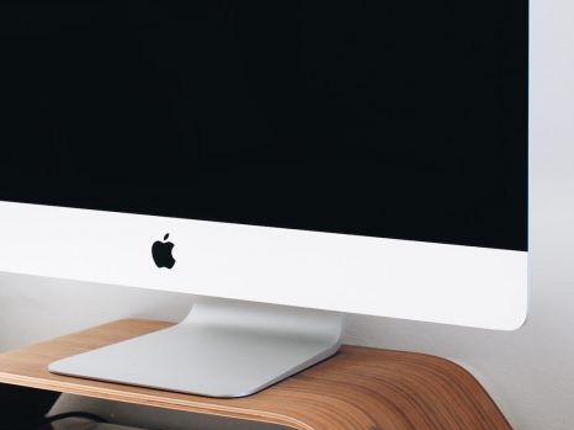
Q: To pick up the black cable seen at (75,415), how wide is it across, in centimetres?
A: About 0.6 centimetres, judging by the image.
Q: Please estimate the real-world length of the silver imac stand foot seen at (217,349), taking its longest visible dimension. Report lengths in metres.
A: It comes to about 0.242 metres.
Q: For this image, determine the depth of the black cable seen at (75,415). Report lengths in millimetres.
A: It's 1791 millimetres away.
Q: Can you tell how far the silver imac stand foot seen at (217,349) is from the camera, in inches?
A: Roughly 62.7 inches from the viewpoint.
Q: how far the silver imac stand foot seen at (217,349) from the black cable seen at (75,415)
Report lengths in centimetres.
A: Estimated: 24.7 centimetres.
